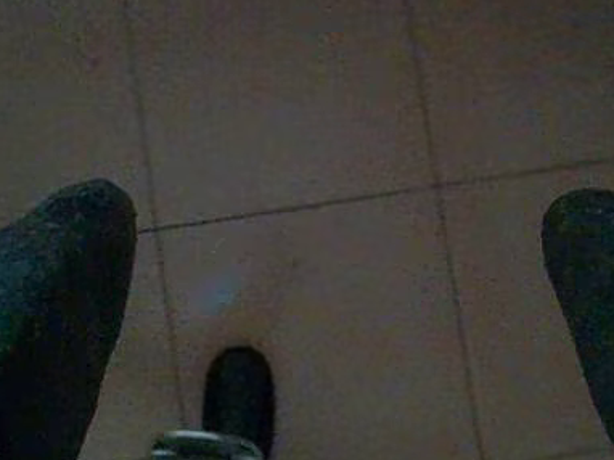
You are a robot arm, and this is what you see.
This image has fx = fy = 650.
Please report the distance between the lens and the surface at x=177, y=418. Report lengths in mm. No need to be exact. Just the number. 686
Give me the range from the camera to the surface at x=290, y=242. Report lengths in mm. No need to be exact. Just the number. 691
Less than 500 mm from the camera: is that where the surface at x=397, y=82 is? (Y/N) N
